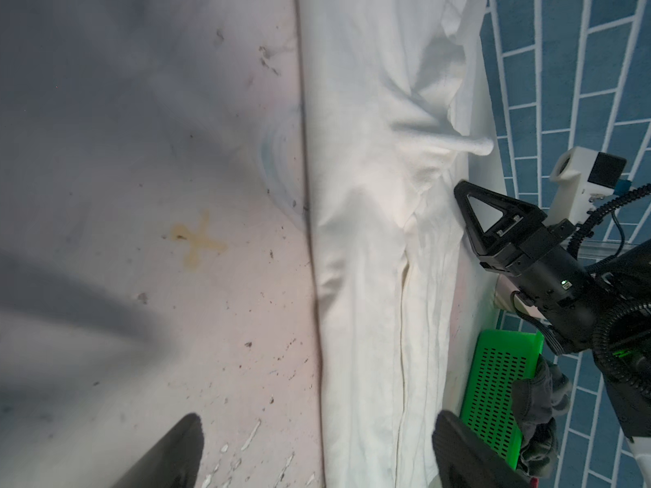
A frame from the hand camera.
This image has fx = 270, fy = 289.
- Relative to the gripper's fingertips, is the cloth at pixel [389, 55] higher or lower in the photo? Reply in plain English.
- In the photo, the cloth at pixel [389, 55] appears higher than the gripper's fingertips.
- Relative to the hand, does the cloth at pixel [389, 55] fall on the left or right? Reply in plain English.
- Going by the photo, right.
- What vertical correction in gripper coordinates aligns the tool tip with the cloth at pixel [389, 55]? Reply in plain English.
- The gripper should go 4.8 inches up.
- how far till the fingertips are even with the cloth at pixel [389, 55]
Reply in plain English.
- Looks like 5.7 inches.
